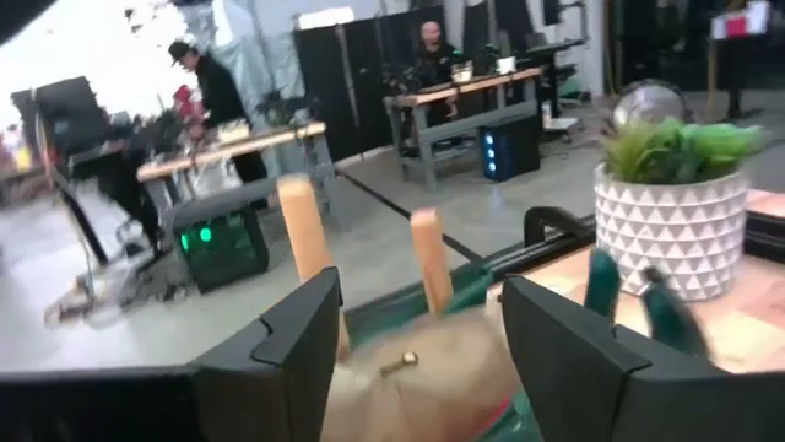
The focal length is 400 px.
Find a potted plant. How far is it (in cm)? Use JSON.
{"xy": [671, 184], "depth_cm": 36.7}
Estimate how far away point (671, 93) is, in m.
3.23
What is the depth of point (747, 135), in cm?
36.2
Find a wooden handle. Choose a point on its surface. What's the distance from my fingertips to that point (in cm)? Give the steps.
Where the fingertips would meet: at (432, 294), depth ≈ 11.0 cm
Wooden handle: at (426, 222), depth ≈ 22.9 cm
Forward = object depth − fingertip depth = 22.9 − 11.0 = 11.9 cm
Right of the fingertips ≈ 0.8 cm
Down from the fingertips ≈ -2.0 cm
Total distance = √(forward² + right² + down²) = √(11.9² + 0.8² + (-2.0)²) = 12.1 cm
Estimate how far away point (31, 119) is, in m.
2.47
